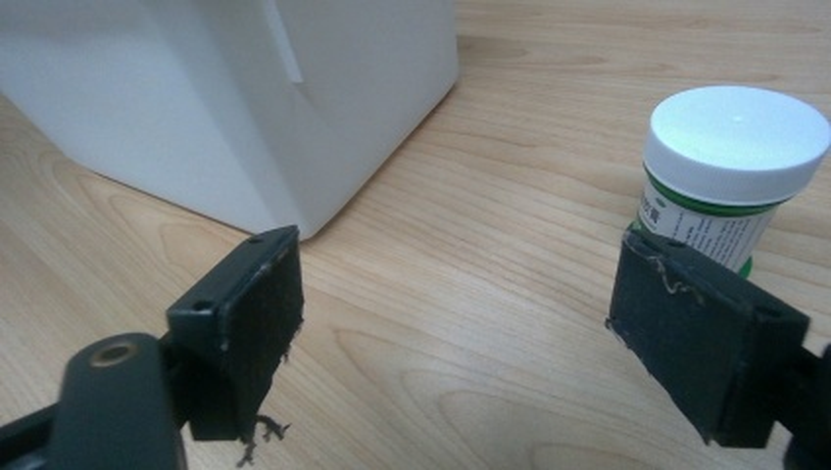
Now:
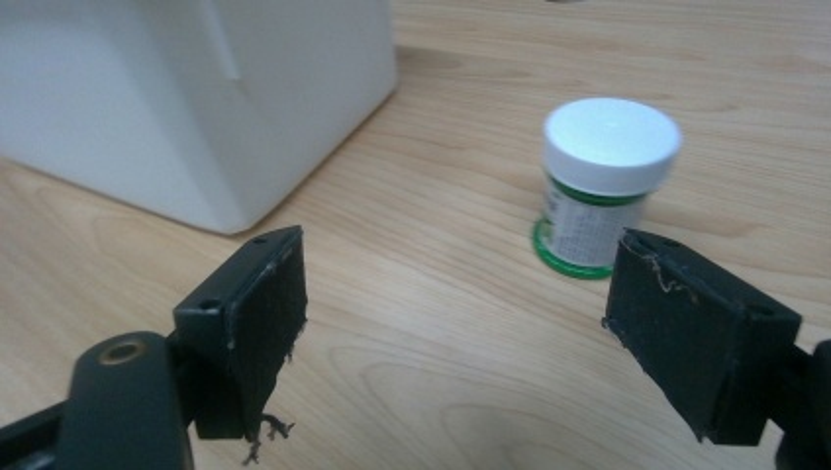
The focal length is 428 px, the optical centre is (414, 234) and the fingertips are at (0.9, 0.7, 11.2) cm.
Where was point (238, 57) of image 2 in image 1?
[301, 59]
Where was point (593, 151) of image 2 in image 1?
[712, 152]
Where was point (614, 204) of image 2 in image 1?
[738, 214]
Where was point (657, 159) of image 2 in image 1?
[797, 162]
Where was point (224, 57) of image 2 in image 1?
[287, 60]
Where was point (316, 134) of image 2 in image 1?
[378, 135]
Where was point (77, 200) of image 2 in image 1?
[146, 208]
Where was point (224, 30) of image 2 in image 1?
[286, 30]
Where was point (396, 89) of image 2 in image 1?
[458, 82]
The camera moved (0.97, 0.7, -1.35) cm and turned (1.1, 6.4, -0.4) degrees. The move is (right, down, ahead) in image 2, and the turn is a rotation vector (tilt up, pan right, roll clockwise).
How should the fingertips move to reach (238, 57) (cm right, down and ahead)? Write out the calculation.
Same point in image 1: (301, 59)
Lens distortion: small, but the parallax is too slight for a reliable depth
Estimated depth ≈ 16.1 cm
Right of the camera = (x - centre x) × depth / focal length = (238 - 414) × 16.1 / 428 = -6.6 cm
Down from the camera = (y - centre y) × depth / focal length = (57 - 234) × 16.1 / 428 = -6.7 cm
From the fingertips = (right, down, depth) - fingertips = (-6.6, -6.7, 16.1) - (0.9, 0.7, 11.2) = (-7.5, -7.4, 4.9) cm
Would closing now pinch that exact spot? no
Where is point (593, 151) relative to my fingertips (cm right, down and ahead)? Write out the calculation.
Same point in image 1: (712, 152)
Lens distortion: small
Without the rotation = (712, 152) rotated by (-1.1, -6.4, 0.4) degrees = (646, 167)
Shift in x = 646 - 593 = 53 px
Pixels from centre = 646 - 414 = 232 px
Depth = (focal length × move right - pixels from centre × move ahead) / shift = (428 × 0.97 - 232 × (-1.35)) / 53 = (415.16 - (-313.2)) / 53 = 728.36 / 53 = 13.7 cm
Right of the camera = (x - centre x) × depth / focal length = (593 - 414) × 13.7 / 428 = 5.7 cm
Down from the camera = (y - centre y) × depth / focal length = (151 - 234) × 13.7 / 428 = -2.7 cm
From the fingertips = (right, down, depth) - fingertips = (5.7, -2.7, 13.7) - (0.9, 0.7, 11.2) = (4.8, -3.4, 2.5) cm
Would closing now pinch that exact spot? no
